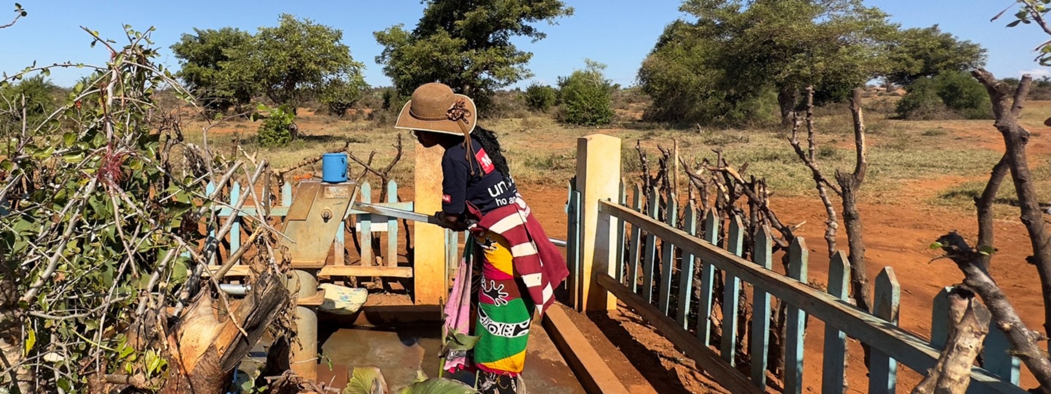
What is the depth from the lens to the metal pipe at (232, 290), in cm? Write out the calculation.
Edge pixels: (220, 288), (250, 288)
True size parallel to the image plane ≈ 16.0 cm
Apparent size = 250 − 220 = 30 px
Focal length ≈ 650 px
Distance from the camera = focal length × true size ÷ apparent size = 650 × 16.0 ÷ 30 = 346.7 cm
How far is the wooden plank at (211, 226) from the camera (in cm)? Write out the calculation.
Edge pixels: (213, 182), (208, 263)
True size parallel to the image plane ≈ 26.1 cm
Apparent size = √((213 − 208)² + (263 − 182)²) = 81 px
Distance from the camera = focal length × true size ÷ apparent size = 650 × 26.1 ÷ 81 = 209.4 cm
